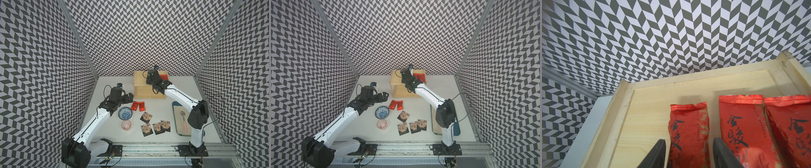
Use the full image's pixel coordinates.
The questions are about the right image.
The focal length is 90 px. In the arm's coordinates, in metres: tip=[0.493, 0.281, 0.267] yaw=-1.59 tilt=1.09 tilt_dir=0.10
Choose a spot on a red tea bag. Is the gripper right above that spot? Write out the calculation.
Red tea bag: pixel (689, 123)
Where the gripper would land: (682, 141)
Error right in the image ~ 0.007 m
Error up in the image ~ 0.016 m
Image right, in the arm's axes = (cos(yaw), sin(yaw)) = (cos(-1.59), sin(-1.59)) = (-0.019, -1.000)
Image up, in the arm's axes = (-sin(yaw), cos(yaw)) = (1.000, -0.019)
Move = error right * image right + error up * image up = 0.007 * (-0.019, -1.000) + 0.016 * (1.000, -0.019) = (0.016, -0.007) m
Target = tip + move = (0.493, 0.281) + (0.016, -0.007) = (0.509, 0.274) m
Distance to move = sqrt(0.016**2 + (-0.007)**2) = 0.017 m
Lined up (within 0.02 m)? 0.017 < 0.02, so yes
